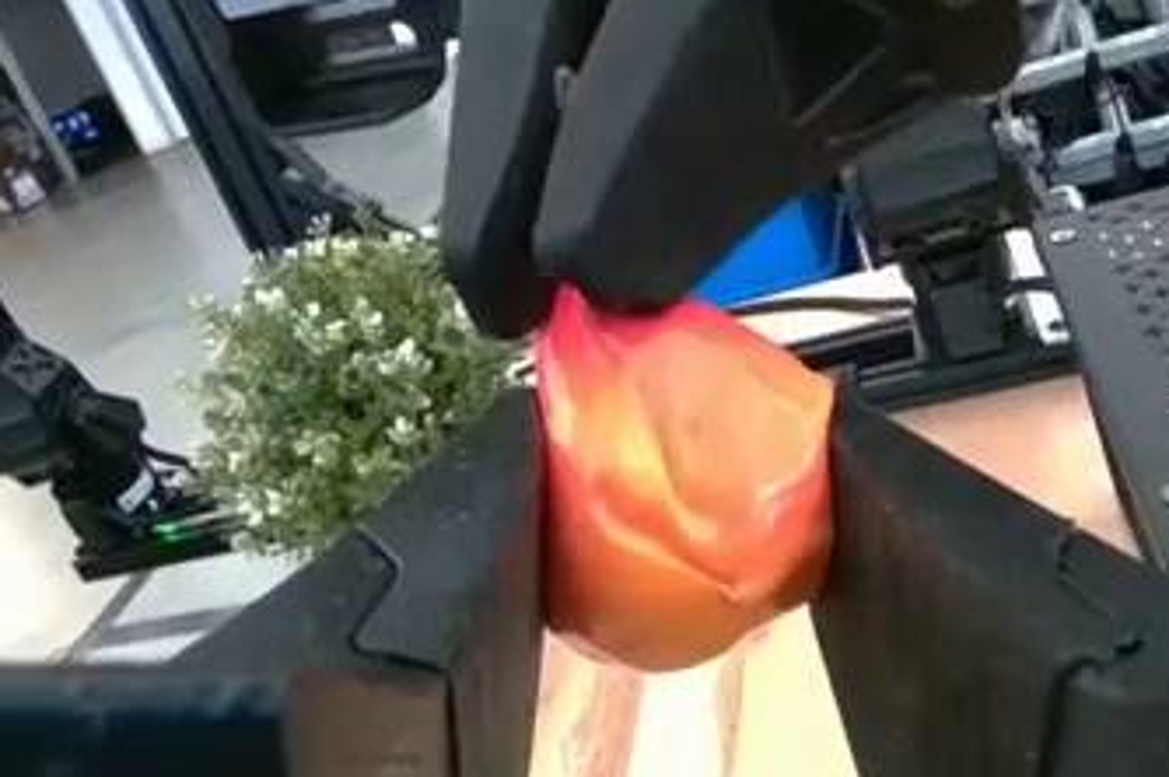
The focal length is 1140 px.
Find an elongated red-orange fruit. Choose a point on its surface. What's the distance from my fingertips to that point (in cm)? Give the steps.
Where the fingertips would meet: at (663, 432), depth ≈ 10.9 cm
Elongated red-orange fruit: at (680, 484), depth ≈ 9.0 cm
Forward = object depth − fingertip depth = 9.0 − 10.9 = -1.9 cm
Right of the fingertips ≈ 0.0 cm
Down from the fingertips ≈ 0.1 cm
Total distance = √(forward² + right² + down²) = √((-1.9)² + 0.0² + 0.1²) = 1.9 cm
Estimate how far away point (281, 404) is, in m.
0.54
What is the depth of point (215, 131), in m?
0.65
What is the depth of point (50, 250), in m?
5.13
